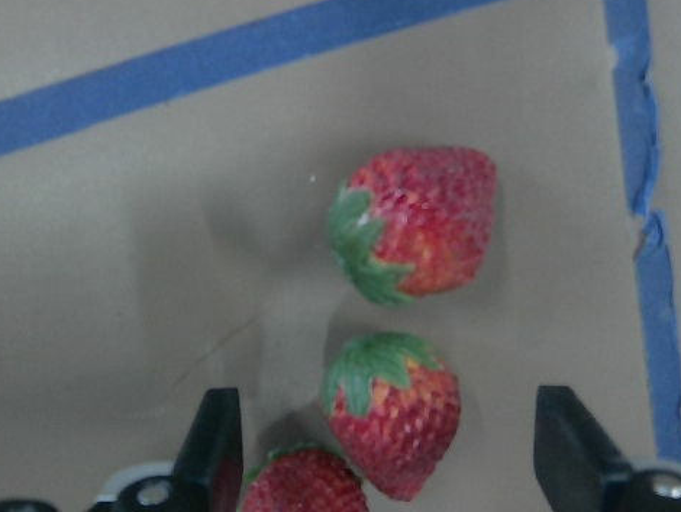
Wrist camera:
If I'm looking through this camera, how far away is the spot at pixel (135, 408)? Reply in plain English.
The depth is 15.9 centimetres.
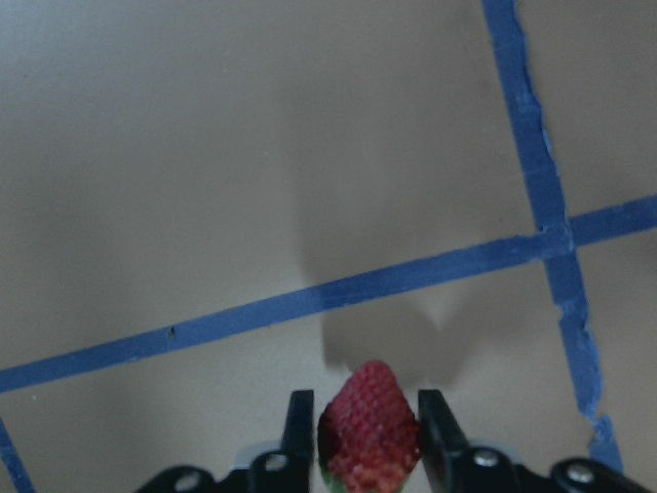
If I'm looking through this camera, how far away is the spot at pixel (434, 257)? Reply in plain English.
The depth is 15.5 centimetres.
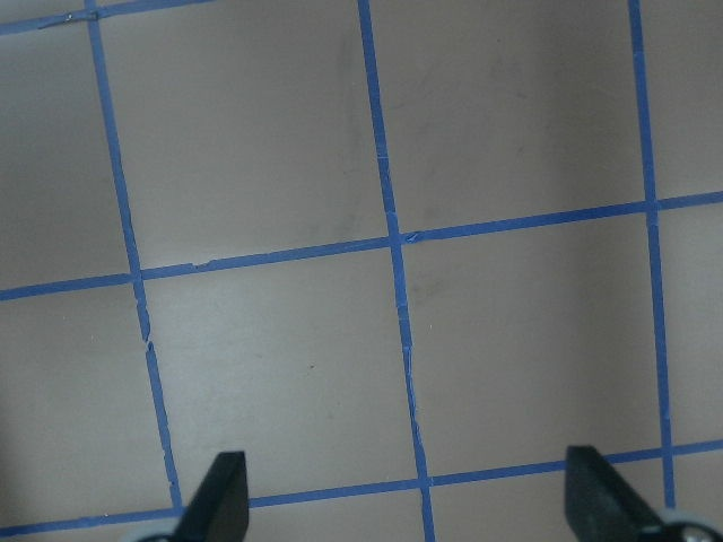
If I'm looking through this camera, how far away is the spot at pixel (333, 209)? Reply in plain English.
The depth is 48.2 centimetres.
